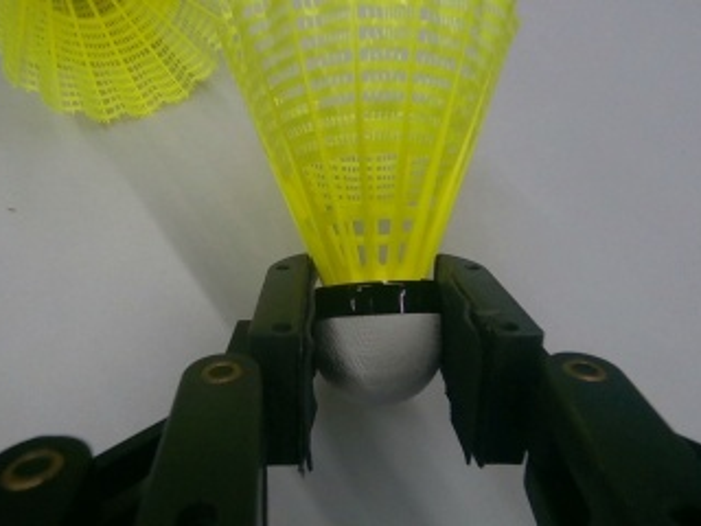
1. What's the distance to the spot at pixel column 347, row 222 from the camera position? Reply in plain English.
In camera coordinates, the spot at pixel column 347, row 222 has a depth of 86 mm.
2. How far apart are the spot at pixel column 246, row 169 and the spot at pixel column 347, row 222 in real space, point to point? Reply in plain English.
A straight line from the spot at pixel column 246, row 169 to the spot at pixel column 347, row 222 would be 66 mm long.
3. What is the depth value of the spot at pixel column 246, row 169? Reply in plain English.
The camera is separated from the spot at pixel column 246, row 169 by 142 mm.
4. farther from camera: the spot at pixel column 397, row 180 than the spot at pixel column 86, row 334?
No
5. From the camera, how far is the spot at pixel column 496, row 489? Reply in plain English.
The range from the camera to the spot at pixel column 496, row 489 is 117 mm.
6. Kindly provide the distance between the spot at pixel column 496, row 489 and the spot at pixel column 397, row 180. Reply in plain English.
From the spot at pixel column 496, row 489 to the spot at pixel column 397, row 180 it is 81 mm.
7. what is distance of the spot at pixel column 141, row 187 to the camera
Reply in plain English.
In this image, the depth of the spot at pixel column 141, row 187 is roughly 134 mm.
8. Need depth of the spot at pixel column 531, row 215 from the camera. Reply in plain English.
From where the picture was taken, the spot at pixel column 531, row 215 is about 152 mm away.
